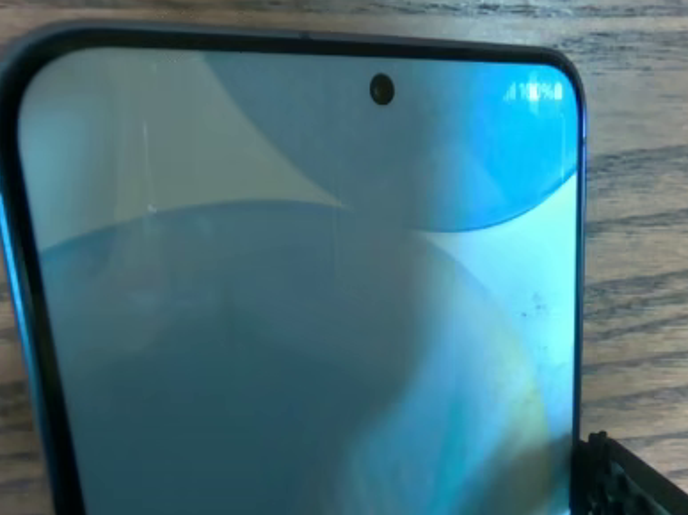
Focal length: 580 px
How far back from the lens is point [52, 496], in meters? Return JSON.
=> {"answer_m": 0.071}
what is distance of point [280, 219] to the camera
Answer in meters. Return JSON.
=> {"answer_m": 0.071}
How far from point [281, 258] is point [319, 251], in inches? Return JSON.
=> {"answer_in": 0.2}
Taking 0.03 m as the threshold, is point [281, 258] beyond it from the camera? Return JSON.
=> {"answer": true}
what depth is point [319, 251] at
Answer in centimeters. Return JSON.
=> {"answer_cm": 7.2}
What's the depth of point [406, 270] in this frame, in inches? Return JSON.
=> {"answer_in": 3.0}
